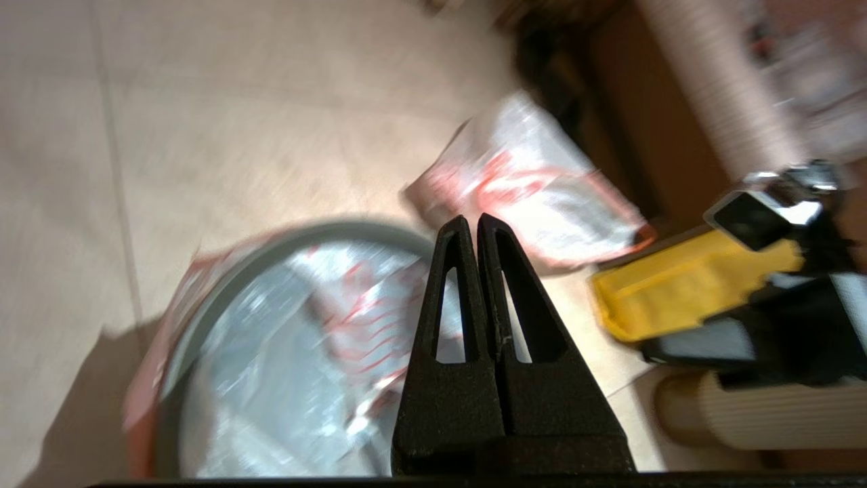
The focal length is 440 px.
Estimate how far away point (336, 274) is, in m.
0.311
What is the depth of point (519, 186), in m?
0.688
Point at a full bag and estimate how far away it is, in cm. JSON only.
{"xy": [536, 182], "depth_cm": 71.3}
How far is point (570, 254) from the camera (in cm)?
76.1
